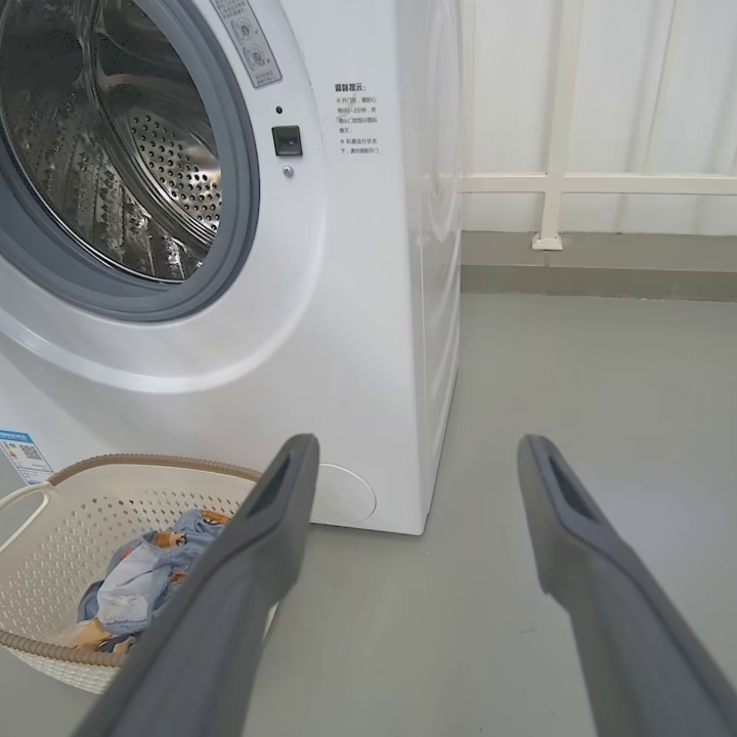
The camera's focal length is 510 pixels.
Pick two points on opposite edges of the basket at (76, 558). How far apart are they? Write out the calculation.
Actual size ≈ 22.3 cm
Edges: (8, 649), (153, 456)
Size in pixels = √((153 − 8)² + (649 − 456)²) = 241 px
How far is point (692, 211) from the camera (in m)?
1.183
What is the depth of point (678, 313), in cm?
103.8
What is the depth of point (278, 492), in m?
0.086
